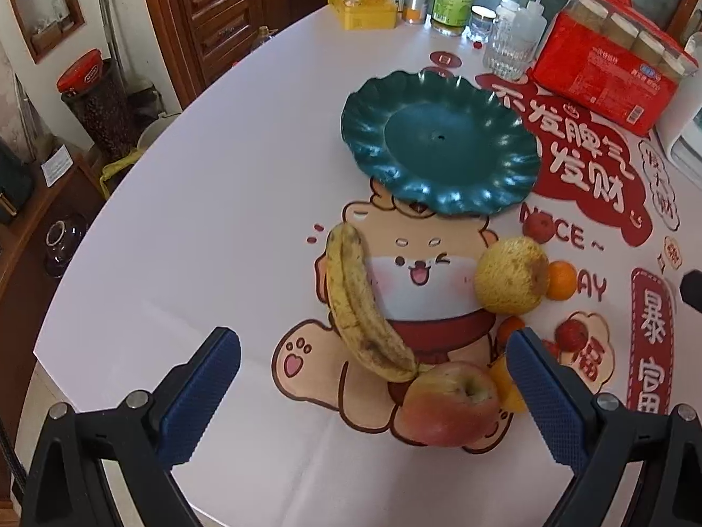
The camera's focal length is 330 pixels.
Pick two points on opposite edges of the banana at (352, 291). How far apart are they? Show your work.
Physical size ≈ 12.9 cm
Endpoints: (328, 236), (393, 382)
Size in the image = √((393 - 328)² + (382 - 236)²) = 160 px
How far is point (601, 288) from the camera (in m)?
0.30
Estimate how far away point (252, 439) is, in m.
0.21
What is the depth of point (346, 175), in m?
0.34
